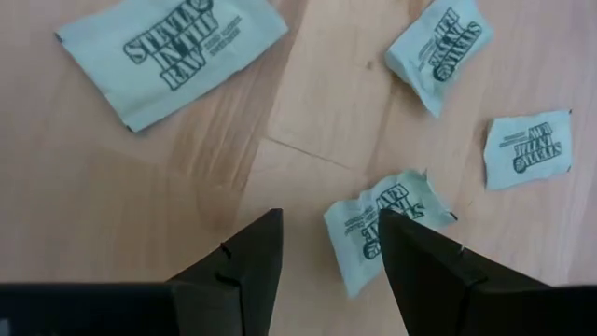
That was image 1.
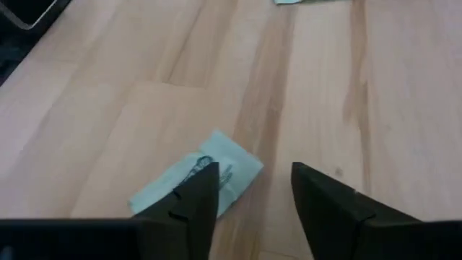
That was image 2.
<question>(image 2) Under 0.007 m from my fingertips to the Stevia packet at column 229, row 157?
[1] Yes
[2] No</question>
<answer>2</answer>
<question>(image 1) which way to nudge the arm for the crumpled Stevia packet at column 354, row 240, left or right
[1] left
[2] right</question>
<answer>2</answer>
